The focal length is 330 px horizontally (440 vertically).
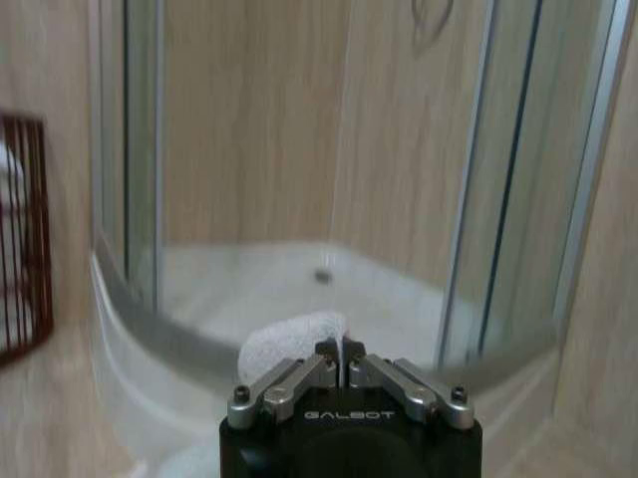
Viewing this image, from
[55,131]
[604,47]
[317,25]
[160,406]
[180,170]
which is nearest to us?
[160,406]

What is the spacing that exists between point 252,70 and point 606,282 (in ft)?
3.107

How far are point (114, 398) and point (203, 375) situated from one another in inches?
8.97

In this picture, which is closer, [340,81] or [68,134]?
[68,134]

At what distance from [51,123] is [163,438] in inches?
22.13

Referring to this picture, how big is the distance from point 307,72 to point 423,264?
595 millimetres

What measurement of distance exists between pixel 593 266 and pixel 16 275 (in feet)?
3.750

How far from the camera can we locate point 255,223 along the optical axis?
3.398 feet

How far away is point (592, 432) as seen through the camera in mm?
675

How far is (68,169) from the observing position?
28.21 inches

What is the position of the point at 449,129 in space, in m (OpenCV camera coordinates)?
(0.341, -0.234, 0.870)

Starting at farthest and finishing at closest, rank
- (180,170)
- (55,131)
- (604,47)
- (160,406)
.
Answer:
(180,170) > (55,131) > (604,47) > (160,406)

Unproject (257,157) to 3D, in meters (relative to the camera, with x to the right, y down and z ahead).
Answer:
(-0.199, -0.205, 1.007)

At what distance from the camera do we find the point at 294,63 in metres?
1.040

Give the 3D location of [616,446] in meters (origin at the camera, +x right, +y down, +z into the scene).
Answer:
(0.589, 0.301, 0.650)

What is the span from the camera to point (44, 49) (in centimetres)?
67.6

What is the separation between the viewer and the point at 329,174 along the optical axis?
3.873 ft

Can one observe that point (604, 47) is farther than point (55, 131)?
No

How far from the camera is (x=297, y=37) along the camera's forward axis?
1032 mm

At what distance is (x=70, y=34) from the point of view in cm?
69.1

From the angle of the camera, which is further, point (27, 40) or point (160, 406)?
point (27, 40)

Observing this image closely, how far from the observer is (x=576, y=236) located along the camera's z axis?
2.176ft

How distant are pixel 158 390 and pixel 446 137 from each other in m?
0.799
